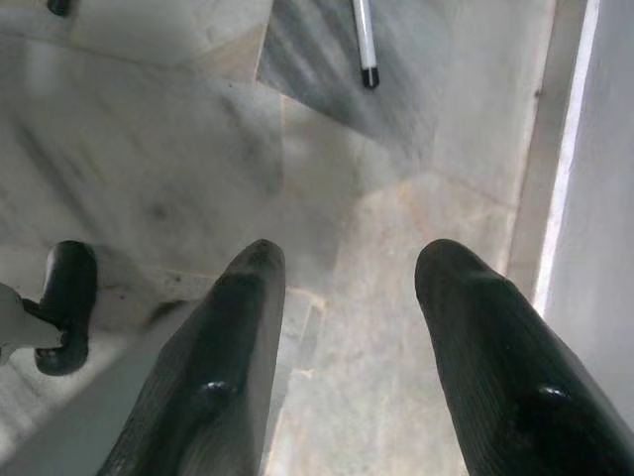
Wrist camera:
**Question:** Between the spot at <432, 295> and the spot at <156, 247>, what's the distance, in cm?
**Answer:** About 59.6 centimetres.

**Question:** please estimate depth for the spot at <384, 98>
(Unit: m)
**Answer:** That's 0.685 metres.

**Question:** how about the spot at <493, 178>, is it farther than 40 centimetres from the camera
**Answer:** Yes.

